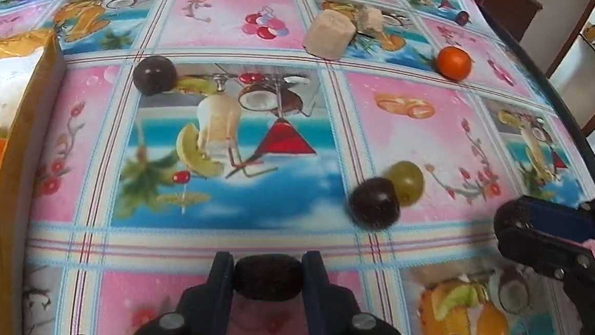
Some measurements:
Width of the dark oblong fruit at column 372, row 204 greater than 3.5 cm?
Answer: No
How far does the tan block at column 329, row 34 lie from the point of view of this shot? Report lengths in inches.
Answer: 8.3
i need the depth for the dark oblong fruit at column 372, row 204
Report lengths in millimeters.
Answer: 141
